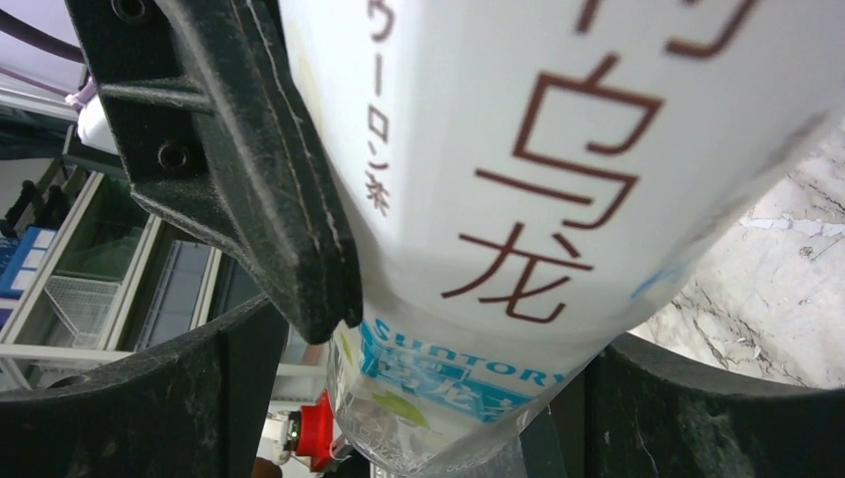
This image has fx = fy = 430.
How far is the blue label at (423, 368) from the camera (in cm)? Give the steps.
Real size ~ 2.8 cm
Opposite edges: (362, 350), (530, 400)
Size in pixels = sqrt((530 - 362)**2 + (400 - 350)**2) = 175 px
Distance = focal length * real size / size in pixels = 430 * 2.8 / 175 = 6.9 cm
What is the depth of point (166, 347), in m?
0.094
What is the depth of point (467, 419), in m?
0.080
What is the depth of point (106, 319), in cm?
194.8
